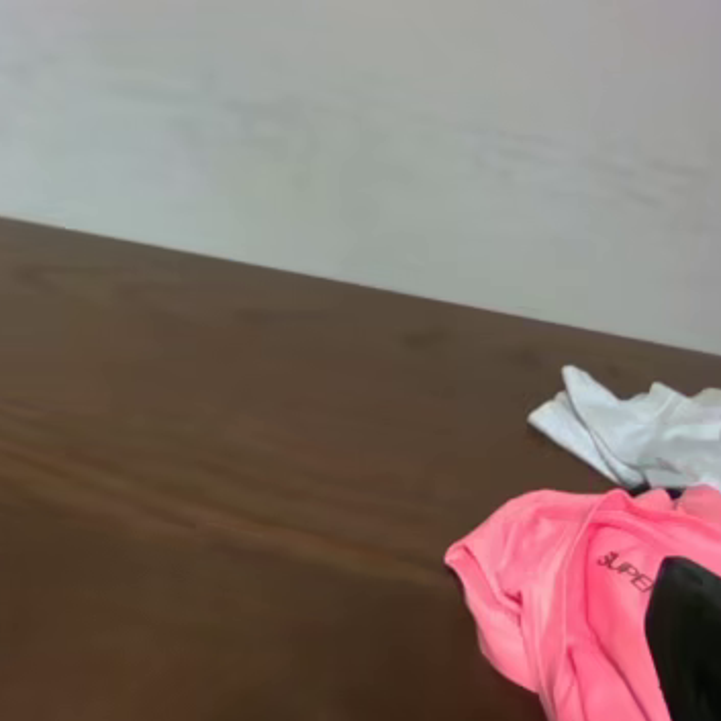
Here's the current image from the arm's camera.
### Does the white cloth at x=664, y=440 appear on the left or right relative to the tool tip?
right

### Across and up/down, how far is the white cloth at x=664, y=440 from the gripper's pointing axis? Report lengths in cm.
right 21.6 cm, down 14.5 cm

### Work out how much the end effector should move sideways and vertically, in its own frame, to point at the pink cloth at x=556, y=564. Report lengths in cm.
right 10.3 cm, down 12.9 cm

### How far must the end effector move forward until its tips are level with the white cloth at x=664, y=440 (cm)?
~29.0 cm

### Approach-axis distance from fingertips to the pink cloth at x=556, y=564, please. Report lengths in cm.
~15.7 cm

